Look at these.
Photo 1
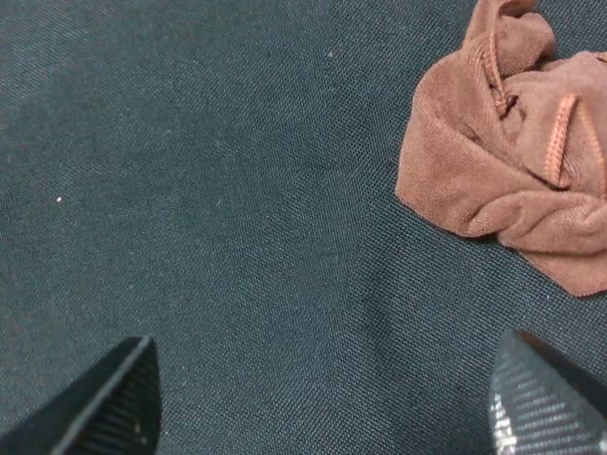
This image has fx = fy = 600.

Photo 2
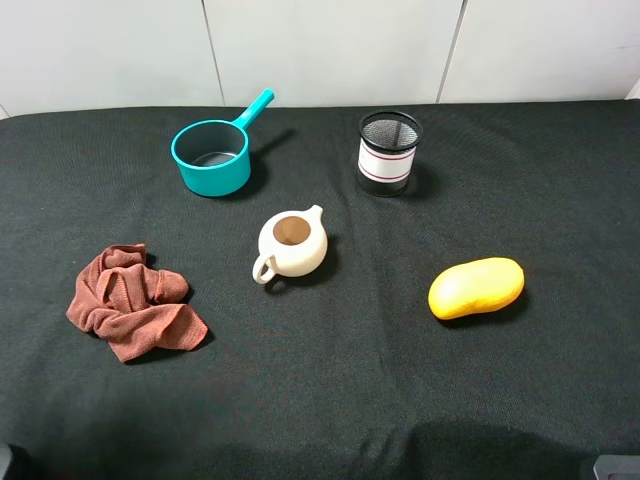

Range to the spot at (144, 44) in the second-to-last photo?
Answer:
33.8 centimetres
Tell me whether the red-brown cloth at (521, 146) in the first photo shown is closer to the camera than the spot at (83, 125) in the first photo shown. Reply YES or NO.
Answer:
YES
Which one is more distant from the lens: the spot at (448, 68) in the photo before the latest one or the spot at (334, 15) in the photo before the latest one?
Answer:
The spot at (334, 15) in the photo before the latest one
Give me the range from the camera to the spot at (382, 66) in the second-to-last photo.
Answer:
32.1 centimetres
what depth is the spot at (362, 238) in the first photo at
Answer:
31.2 centimetres
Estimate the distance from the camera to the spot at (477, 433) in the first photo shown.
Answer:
29.6 centimetres
